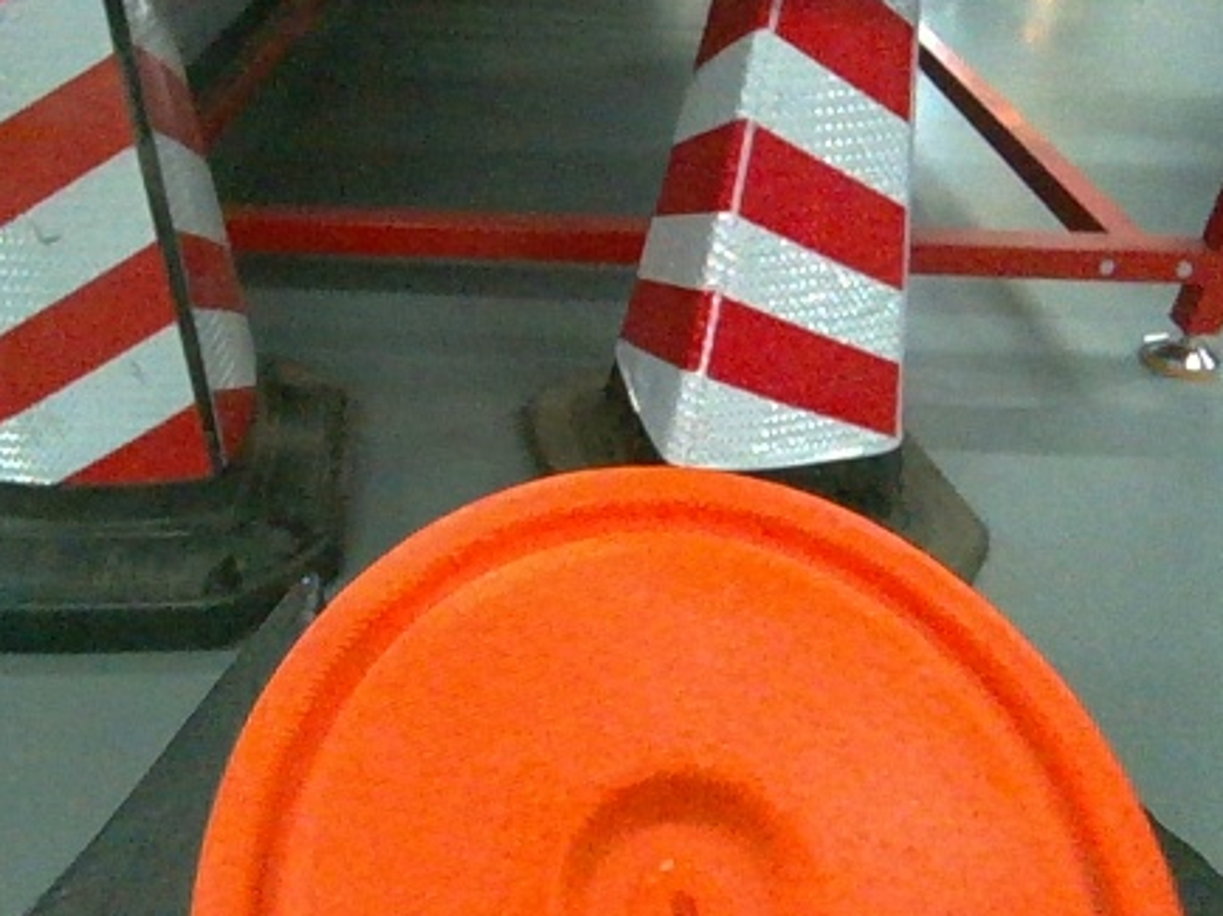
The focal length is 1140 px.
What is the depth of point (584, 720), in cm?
6.5
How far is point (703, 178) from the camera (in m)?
0.88
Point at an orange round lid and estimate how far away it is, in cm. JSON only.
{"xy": [655, 742], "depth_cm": 6.5}
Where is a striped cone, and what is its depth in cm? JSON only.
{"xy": [136, 489], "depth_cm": 89.5}
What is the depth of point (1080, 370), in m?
1.26
